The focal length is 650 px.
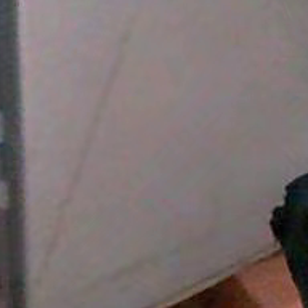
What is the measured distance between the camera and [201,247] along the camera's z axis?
0.808 meters

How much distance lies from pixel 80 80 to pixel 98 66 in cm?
1.9

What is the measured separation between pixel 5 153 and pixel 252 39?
261 mm

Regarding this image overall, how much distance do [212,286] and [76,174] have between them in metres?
0.406

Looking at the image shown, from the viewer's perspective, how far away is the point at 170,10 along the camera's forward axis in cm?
56.2

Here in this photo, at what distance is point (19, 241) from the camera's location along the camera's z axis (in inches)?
24.16

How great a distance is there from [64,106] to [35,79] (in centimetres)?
4.4

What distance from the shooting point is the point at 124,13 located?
0.533 meters

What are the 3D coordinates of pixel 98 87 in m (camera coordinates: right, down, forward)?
(-0.048, -0.057, 0.558)

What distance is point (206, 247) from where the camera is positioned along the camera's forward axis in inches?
32.02

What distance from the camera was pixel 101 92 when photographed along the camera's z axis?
0.563m

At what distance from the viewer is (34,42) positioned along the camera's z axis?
49.1 centimetres

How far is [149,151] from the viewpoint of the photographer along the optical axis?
64.8cm

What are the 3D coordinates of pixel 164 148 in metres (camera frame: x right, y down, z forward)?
(0.009, -0.005, 0.659)

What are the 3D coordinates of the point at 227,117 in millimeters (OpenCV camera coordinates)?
(72, -37, 697)

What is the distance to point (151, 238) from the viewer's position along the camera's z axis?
734 millimetres

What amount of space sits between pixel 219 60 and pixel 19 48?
0.721 ft
